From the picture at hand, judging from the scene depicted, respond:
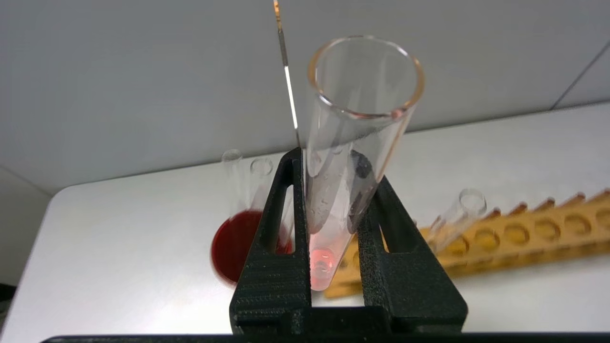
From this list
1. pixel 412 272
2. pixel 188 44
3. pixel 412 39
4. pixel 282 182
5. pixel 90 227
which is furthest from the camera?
pixel 90 227

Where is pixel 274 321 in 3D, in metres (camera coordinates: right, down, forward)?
(-0.006, 0.034, 0.068)

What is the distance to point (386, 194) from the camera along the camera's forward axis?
10.3 cm

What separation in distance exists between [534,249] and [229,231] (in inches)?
11.95

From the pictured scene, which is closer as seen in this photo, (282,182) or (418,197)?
(282,182)

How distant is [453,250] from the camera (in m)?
0.295

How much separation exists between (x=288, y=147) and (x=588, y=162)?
0.428 m

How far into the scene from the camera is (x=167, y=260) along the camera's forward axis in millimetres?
411

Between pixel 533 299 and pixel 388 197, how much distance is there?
0.369m

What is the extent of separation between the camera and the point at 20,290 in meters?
0.411

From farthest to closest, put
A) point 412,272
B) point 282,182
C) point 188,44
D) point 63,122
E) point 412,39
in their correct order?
point 63,122 → point 412,39 → point 188,44 → point 282,182 → point 412,272

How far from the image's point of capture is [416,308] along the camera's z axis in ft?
0.218

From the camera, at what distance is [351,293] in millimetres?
356

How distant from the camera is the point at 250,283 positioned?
7.4 cm

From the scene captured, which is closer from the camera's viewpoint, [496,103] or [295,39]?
[295,39]

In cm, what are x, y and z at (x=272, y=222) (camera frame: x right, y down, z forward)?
(-0.9, 1.6, 9.4)

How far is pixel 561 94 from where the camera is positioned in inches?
18.06

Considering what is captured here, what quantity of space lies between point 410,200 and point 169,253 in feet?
1.101

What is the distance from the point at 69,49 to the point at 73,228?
0.277 m

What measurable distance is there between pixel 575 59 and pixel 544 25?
0.327ft

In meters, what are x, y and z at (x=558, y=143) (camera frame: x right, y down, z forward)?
(0.377, -0.038, 0.447)

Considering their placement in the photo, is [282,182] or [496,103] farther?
[496,103]

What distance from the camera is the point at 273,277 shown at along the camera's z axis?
0.076 m
